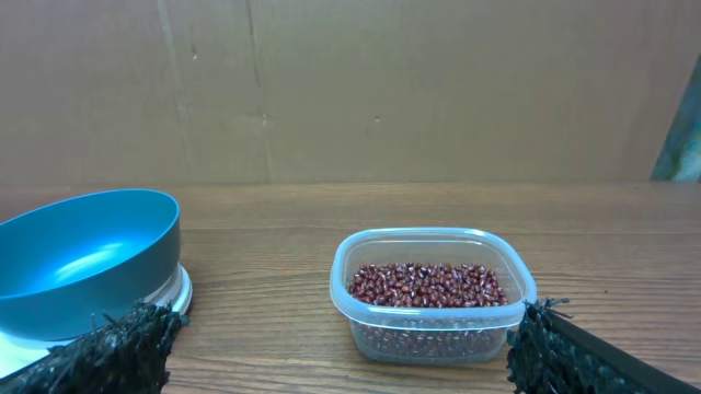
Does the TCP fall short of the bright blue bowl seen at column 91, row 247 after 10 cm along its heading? yes
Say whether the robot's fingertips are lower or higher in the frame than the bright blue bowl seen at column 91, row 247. lower
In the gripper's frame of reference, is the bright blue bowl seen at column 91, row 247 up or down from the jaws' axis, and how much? down: 13.6 cm
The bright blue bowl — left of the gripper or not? yes
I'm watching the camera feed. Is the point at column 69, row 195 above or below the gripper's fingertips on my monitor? above
